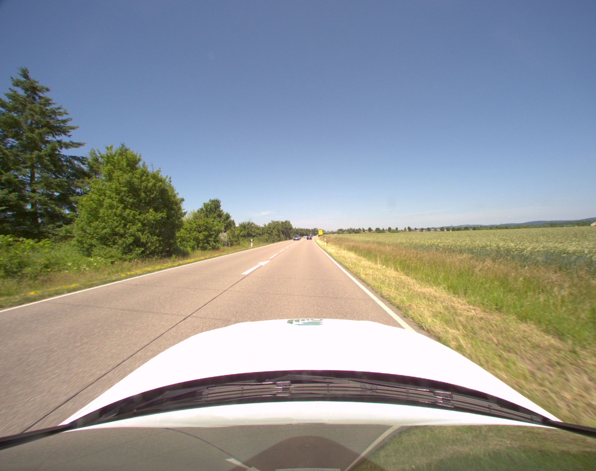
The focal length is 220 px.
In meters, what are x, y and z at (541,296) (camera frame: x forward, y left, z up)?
(4.55, -4.88, -1.25)

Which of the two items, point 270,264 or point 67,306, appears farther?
point 270,264

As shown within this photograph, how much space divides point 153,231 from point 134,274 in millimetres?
6547

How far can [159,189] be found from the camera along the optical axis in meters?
14.9

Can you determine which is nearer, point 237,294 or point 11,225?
point 237,294

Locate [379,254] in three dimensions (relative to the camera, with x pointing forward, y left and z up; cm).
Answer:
(1440, -500, -131)

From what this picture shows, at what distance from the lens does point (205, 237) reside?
24.2m

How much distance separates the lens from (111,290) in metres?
6.47

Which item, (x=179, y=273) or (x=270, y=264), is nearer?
(x=179, y=273)

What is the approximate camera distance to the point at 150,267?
39.2 ft

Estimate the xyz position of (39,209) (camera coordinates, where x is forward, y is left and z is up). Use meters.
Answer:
(15.85, 18.65, 1.76)

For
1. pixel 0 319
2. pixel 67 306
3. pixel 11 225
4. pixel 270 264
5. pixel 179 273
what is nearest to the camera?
pixel 0 319

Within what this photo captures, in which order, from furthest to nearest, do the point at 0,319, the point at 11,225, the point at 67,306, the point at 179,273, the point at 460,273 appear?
the point at 11,225 → the point at 179,273 → the point at 460,273 → the point at 67,306 → the point at 0,319

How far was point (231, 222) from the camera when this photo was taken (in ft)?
135

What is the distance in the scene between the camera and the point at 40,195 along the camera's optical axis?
52.8 ft

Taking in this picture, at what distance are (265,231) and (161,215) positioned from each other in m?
38.6

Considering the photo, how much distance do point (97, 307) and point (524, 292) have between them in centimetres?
955

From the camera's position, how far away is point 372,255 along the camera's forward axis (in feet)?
45.1

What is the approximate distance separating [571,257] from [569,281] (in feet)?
9.58

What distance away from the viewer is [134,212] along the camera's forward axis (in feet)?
44.5

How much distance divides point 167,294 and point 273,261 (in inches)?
305

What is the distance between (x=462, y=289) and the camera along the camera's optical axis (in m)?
5.84

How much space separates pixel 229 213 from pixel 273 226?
73.6ft
